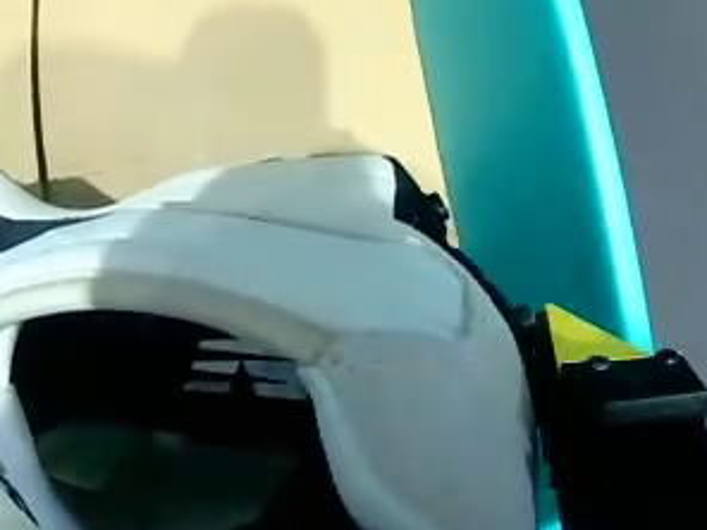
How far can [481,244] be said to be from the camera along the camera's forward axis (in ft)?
0.744

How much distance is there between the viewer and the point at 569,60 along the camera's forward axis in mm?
117

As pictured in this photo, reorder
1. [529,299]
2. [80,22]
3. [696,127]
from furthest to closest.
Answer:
1. [696,127]
2. [80,22]
3. [529,299]

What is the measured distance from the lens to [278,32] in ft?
0.764

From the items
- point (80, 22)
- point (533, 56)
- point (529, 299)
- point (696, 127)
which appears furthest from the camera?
point (696, 127)

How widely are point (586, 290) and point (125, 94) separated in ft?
0.737

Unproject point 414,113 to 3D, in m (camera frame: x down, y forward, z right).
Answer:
(-0.076, 0.246, 0.030)

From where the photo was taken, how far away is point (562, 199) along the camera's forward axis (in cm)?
14.3

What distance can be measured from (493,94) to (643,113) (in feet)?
0.540

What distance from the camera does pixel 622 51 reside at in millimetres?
261

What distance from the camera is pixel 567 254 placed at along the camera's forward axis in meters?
0.150

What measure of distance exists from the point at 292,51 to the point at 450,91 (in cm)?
8.3

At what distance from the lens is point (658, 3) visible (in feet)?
0.850

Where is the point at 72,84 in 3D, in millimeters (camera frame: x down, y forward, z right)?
(-77, 225, -153)

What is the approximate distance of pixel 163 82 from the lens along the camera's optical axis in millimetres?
230

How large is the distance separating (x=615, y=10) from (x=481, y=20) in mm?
167

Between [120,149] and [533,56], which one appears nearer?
[533,56]

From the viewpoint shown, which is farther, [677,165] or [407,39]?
[677,165]

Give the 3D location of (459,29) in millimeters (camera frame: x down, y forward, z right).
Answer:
(-93, 183, 40)

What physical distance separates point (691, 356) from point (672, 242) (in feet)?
0.286

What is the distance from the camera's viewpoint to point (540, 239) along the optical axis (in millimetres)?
166

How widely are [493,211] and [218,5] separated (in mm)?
168

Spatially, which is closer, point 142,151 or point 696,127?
point 142,151
